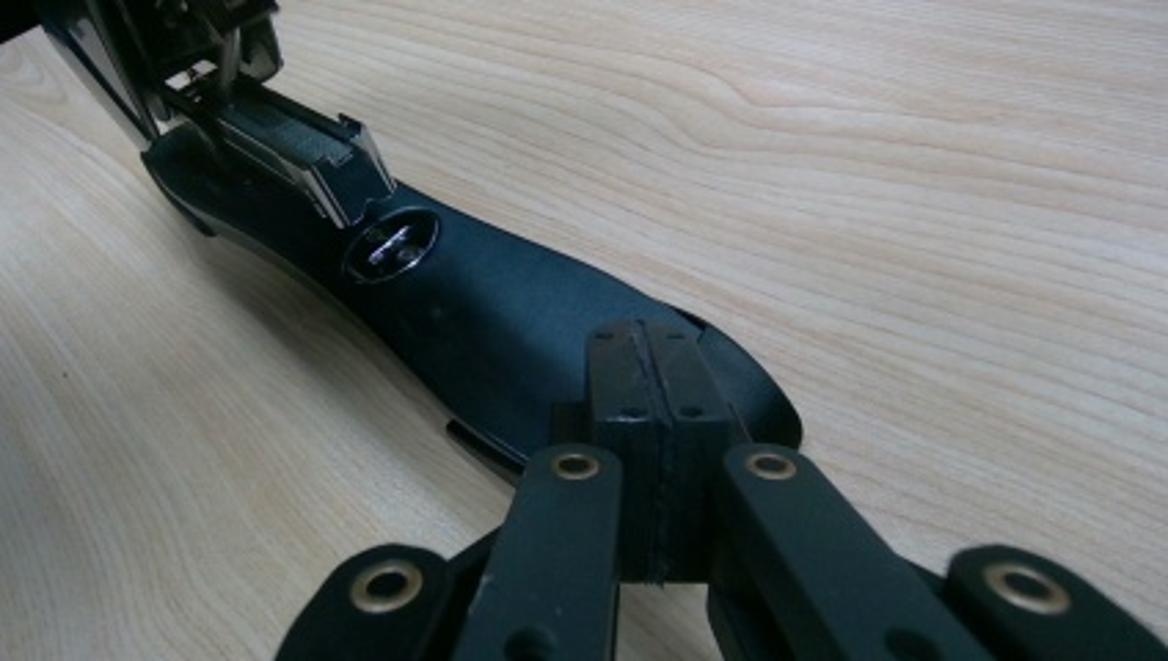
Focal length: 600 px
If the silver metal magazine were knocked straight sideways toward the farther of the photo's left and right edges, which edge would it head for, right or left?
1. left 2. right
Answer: 2.
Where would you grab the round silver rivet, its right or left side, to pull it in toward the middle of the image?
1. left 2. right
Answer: 2.
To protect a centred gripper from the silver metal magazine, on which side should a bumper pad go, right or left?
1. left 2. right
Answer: 1.
